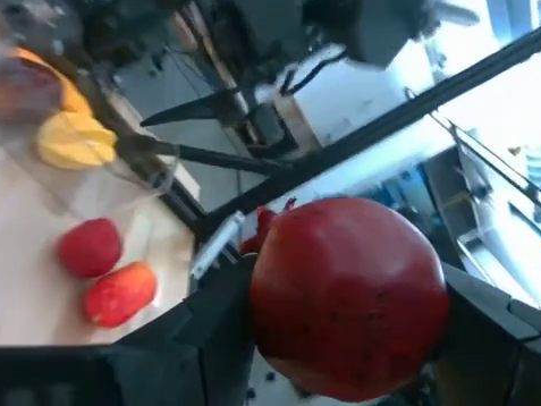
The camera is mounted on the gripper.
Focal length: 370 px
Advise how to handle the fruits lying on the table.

Grip gently to avoid bruising.

what is distance between the round dark-red fruit at pixel (348, 287) and the spot at pixel (441, 296)
Tell me briefly.

Estimated: 2.1 cm.

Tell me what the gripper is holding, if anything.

The gripper is holding a large, round red fruit that looks like a pomegranate.

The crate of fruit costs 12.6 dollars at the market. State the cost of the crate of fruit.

The crate of fruit costs 12.6 dollars.

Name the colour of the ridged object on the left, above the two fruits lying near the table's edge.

The ridged object is yellow.

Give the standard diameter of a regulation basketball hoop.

A regulation basketball hoop is 18 inches, or about 46 centimetres, in diameter.

